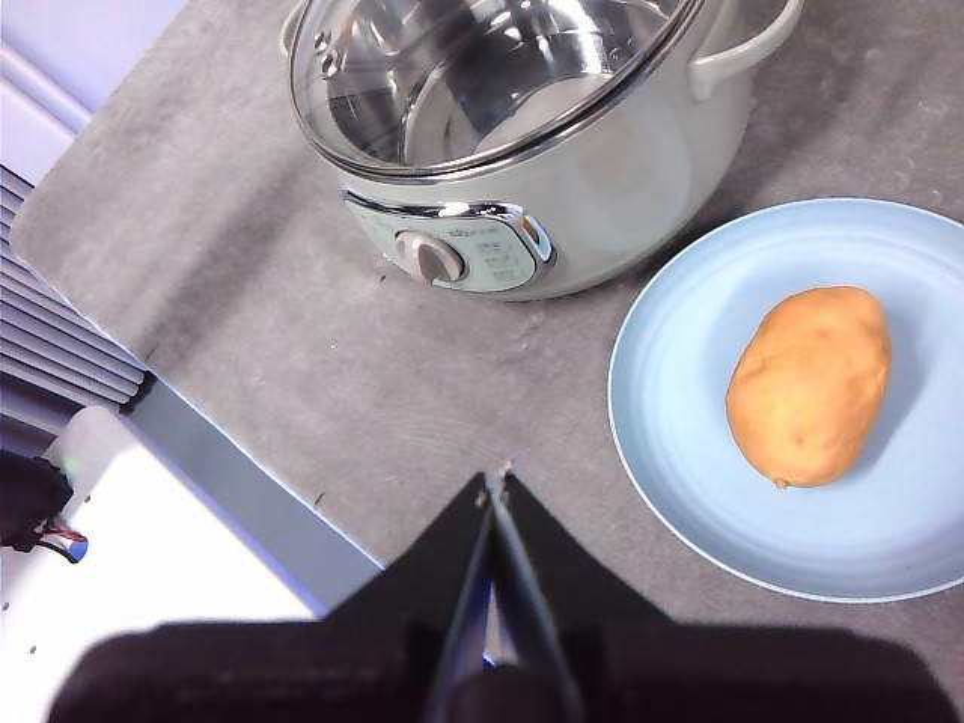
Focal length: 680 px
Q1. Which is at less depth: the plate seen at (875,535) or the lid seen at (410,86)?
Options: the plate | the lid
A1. the plate

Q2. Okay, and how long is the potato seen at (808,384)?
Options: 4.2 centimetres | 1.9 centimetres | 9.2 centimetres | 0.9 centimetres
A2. 9.2 centimetres

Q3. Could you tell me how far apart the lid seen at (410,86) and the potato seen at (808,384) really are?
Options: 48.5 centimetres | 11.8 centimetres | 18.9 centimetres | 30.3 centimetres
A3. 30.3 centimetres

